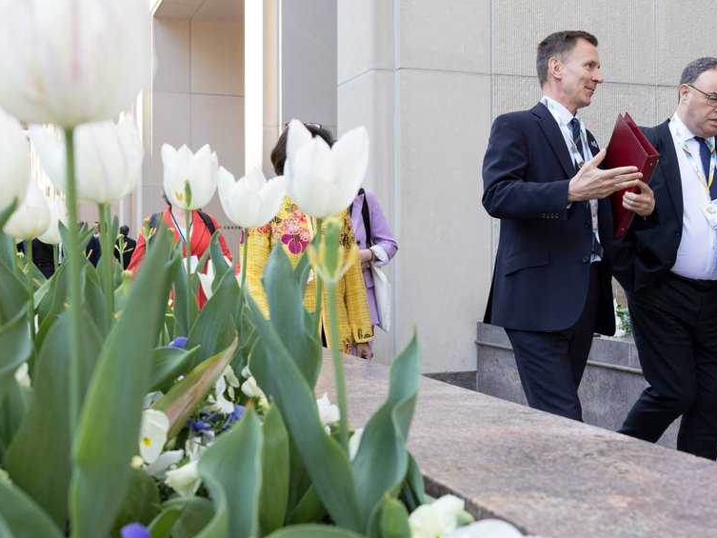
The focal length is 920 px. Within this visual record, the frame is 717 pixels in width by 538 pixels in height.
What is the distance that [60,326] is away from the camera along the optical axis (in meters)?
0.87

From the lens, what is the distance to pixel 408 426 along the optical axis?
0.92 meters

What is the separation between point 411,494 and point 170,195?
2.73 feet

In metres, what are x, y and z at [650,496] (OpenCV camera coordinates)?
(0.40, 0.31, 1.28)

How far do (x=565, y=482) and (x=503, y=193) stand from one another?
2.54m

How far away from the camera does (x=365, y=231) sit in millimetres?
4574

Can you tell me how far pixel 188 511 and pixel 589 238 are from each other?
10.7 feet

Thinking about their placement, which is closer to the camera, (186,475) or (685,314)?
(186,475)

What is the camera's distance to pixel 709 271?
412 centimetres

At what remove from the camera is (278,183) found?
1785 mm

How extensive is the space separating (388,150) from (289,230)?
8.42 feet

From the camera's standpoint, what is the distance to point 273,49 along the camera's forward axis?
8.98 m

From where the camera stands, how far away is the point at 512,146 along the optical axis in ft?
12.9

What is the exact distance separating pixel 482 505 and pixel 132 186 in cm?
62

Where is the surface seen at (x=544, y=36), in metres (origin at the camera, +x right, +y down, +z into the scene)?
(1.40, -1.76, 7.00)

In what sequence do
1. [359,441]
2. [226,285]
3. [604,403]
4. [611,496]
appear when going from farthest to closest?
[604,403]
[226,285]
[611,496]
[359,441]

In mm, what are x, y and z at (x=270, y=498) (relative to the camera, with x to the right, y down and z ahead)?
(-88, 230, 925)

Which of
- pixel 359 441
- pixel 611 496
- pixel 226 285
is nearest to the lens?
pixel 359 441

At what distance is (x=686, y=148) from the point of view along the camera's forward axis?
4.23 metres

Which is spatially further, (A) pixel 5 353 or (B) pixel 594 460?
(B) pixel 594 460

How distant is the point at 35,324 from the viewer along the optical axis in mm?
1608

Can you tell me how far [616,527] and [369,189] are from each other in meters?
5.59
